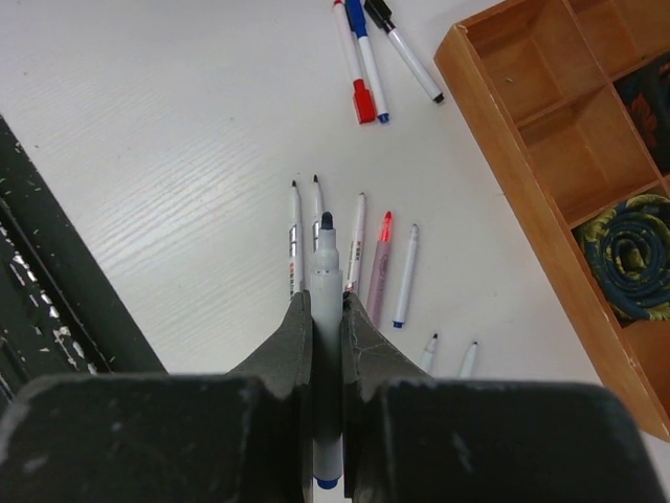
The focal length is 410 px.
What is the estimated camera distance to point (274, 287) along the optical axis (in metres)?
0.324

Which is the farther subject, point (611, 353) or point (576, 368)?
point (576, 368)

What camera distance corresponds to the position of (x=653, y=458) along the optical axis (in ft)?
1.082

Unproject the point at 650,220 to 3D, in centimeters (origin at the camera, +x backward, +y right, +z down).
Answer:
(-30.0, 23.4, -2.4)

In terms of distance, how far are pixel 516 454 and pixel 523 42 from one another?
0.399 m

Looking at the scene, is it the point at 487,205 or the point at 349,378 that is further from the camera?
the point at 487,205

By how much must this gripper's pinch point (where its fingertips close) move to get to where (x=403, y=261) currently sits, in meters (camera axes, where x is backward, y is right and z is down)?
(-0.181, 0.057, -0.010)

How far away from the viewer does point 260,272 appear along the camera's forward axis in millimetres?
324

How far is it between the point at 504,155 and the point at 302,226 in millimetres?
167

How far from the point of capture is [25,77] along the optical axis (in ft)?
1.056

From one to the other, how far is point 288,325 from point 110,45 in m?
0.334

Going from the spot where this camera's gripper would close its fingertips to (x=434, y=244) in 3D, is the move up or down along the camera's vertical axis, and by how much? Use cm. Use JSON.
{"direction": "up", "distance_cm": 2.4}

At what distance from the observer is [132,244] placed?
32.0 cm

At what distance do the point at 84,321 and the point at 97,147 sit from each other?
0.138 m

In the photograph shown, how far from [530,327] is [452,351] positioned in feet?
0.226

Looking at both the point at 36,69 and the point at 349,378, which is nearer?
the point at 349,378

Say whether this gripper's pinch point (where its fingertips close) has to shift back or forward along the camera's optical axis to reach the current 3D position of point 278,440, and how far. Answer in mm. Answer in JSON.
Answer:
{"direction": "back", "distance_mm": 105}

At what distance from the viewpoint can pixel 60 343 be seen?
0.310 metres

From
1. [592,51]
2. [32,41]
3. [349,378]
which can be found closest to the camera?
[349,378]

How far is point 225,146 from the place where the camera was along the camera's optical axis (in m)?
0.328

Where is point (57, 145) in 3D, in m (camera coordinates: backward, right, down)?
(-0.320, -0.220, -0.085)

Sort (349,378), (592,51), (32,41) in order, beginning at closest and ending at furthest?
(349,378), (592,51), (32,41)

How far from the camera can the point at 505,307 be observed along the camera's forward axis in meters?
0.336

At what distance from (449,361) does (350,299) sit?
0.228m

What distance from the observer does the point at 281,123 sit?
1.090 feet

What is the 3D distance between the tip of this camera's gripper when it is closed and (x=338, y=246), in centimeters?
18.1

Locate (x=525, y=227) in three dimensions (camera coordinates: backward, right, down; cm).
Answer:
(-33.5, 15.7, -2.1)
